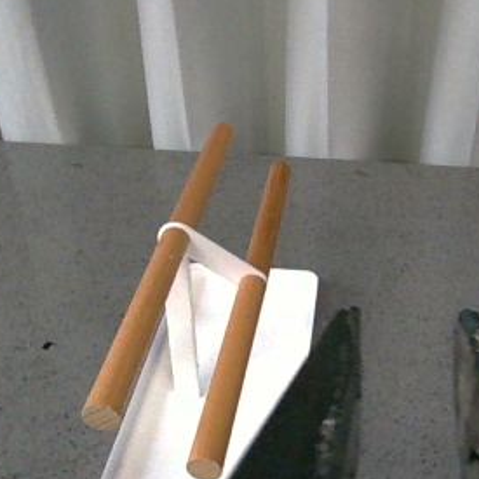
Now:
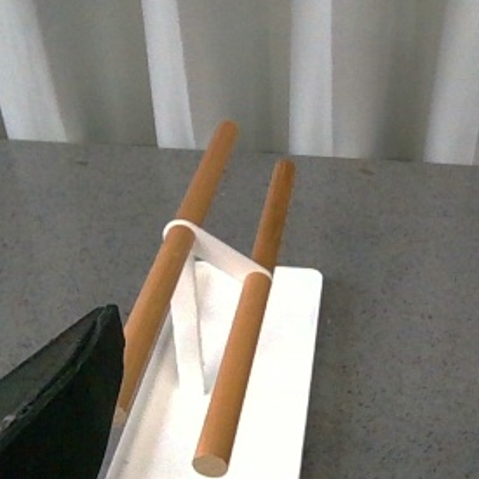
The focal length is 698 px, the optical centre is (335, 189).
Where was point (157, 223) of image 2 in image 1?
[152, 225]
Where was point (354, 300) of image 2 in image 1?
[349, 302]
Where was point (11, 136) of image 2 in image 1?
[6, 138]
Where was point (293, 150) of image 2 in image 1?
[289, 152]
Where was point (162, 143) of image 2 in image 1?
[158, 145]
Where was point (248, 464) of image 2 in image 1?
hidden
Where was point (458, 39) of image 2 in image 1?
[454, 41]
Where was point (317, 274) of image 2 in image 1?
[313, 276]
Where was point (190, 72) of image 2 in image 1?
[186, 74]
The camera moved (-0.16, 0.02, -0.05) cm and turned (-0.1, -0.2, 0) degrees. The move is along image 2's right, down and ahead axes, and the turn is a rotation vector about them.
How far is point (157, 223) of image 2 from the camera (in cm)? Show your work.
In image 1: (152, 225)
Lens distortion: small
Without the rotation = (152, 225) rotated by (0.1, 0.2, 0) degrees = (155, 224)
Parallax in x = 155 - 157 = -2 px, too small to triangulate
Depth ≈ 61.3 cm
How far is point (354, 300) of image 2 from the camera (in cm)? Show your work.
In image 1: (349, 302)
Lens distortion: small
Without the rotation = (349, 302) rotated by (0.1, 0.2, 0) degrees = (351, 301)
Parallax in x = 351 - 354 = -3 px, too small to triangulate
Depth ≈ 53.6 cm
